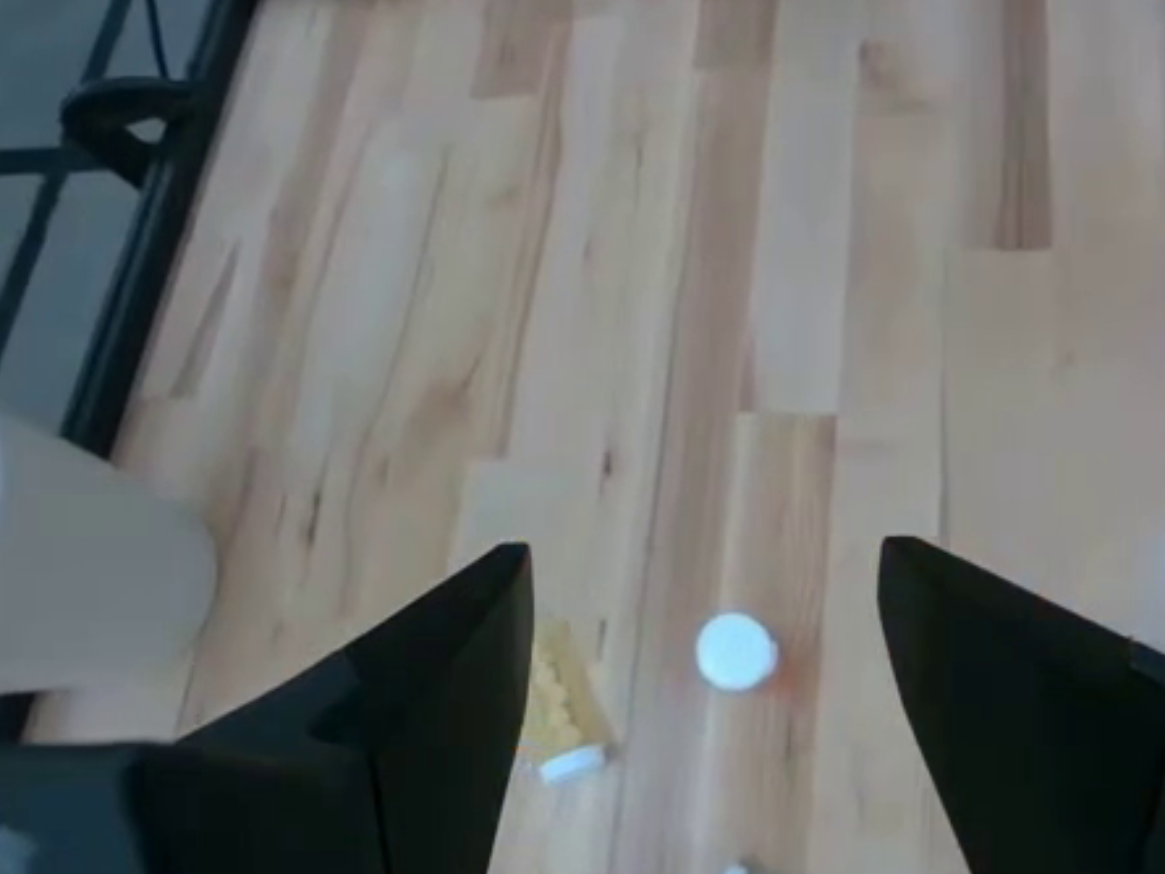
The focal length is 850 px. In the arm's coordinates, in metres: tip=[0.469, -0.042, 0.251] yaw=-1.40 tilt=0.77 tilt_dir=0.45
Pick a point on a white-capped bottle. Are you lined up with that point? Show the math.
White-capped bottle: pixel (739, 655)
Where the gripper would land, going straight down: (820, 712)
Offset right in the picture ≈ -0.023 m
Offset up in the picture ≈ 0.015 m
Picture right, in the arm's axes = (cos(yaw), sin(yaw)) = (cos(-1.40), sin(-1.40)) = (0.170, -0.985)
Picture up, in the arm's axes = (-sin(yaw), cos(yaw)) = (0.985, 0.170)
Move = offset right · picture right + offset up · picture up = -0.023 · (0.170, -0.985) + 0.015 · (0.985, 0.170) = (0.011, 0.025) m
Target = tip + move = (0.469, -0.042) + (0.011, 0.025) = (0.480, -0.017) m
Distance to move = √(0.011² + 0.025²) = 0.027 m
Lined up (within 0.02 m)? 0.027 ≥ 0.02, so no
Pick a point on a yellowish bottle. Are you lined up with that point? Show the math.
Yellowish bottle: pixel (558, 705)
Where the gripper would land, going straight down: (820, 712)
Offset right in the picture ≈ -0.111 m
Offset up in the picture ≈ 0.005 m
Picture right, in the arm's axes = (cos(yaw), sin(yaw)) = (cos(-1.40), sin(-1.40)) = (0.170, -0.985)
Picture up, in the arm's axes = (-sin(yaw), cos(yaw)) = (0.985, 0.170)
Move = offset right · picture right + offset up · picture up = -0.111 · (0.170, -0.985) + 0.005 · (0.985, 0.170) = (-0.014, 0.110) m
Target = tip + move = (0.469, -0.042) + (-0.014, 0.110) = (0.455, 0.068) m
Distance to move = √((-0.014)² + 0.110²) = 0.111 m
Lined up (within 0.02 m)? 0.111 ≥ 0.02, so no
